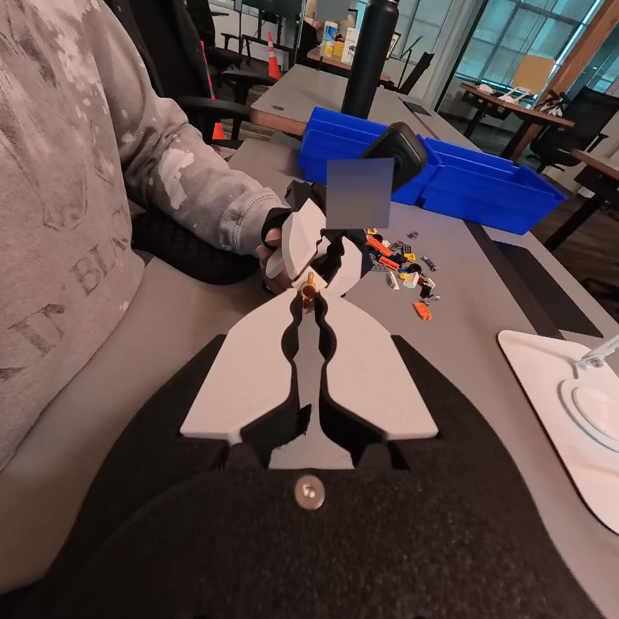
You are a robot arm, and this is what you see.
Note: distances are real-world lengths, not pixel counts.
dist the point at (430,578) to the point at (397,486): 1.3 centimetres
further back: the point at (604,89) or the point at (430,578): the point at (604,89)
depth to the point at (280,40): 458.2 centimetres
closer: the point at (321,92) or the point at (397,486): the point at (397,486)
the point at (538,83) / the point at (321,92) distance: 263.9 centimetres
